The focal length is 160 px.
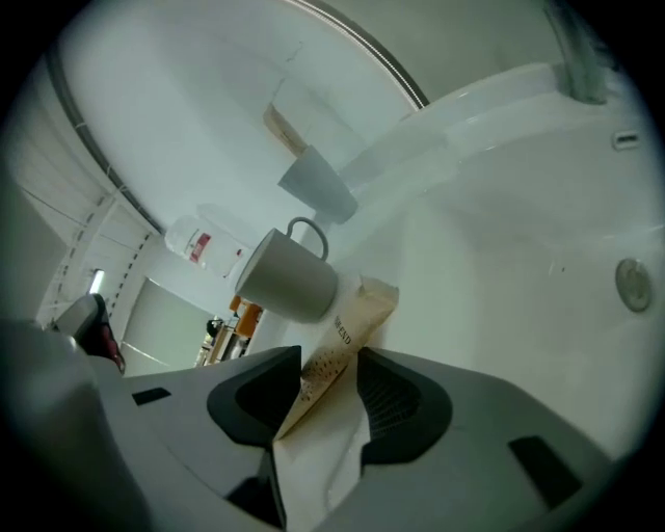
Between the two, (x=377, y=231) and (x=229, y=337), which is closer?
(x=377, y=231)

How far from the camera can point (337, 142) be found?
0.820ft

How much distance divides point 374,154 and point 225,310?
3938mm

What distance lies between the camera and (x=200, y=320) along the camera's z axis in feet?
9.469

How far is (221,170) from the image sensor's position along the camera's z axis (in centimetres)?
41.8

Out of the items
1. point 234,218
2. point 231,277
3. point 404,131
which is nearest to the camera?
point 404,131

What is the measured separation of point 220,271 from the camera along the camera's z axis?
2.901ft

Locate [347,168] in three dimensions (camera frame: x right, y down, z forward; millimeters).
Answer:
(31, -184, 261)

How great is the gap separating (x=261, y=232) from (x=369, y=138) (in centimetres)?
66.8

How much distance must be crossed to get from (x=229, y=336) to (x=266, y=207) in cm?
336.0

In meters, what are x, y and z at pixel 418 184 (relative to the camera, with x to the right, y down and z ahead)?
(0.110, -0.106, 0.169)

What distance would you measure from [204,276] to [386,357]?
3.936 meters

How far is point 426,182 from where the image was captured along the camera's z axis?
0.160 metres

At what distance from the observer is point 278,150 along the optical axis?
301mm

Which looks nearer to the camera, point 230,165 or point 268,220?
point 230,165

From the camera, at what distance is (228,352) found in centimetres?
281.2

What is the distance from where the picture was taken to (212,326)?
2.799 meters
